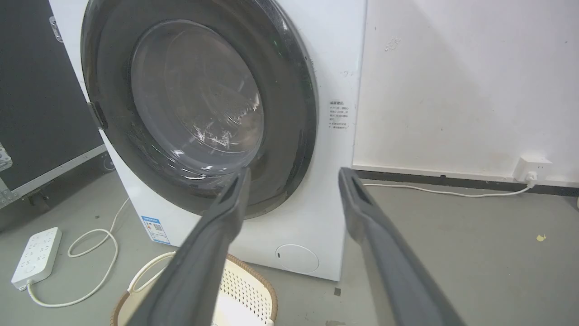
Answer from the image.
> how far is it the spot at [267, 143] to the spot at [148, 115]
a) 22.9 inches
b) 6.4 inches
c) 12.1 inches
c) 12.1 inches
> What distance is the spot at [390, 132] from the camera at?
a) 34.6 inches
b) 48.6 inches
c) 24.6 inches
a) 34.6 inches
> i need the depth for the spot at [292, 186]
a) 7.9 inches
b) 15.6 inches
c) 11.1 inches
b) 15.6 inches
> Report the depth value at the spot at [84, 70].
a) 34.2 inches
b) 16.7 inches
b) 16.7 inches
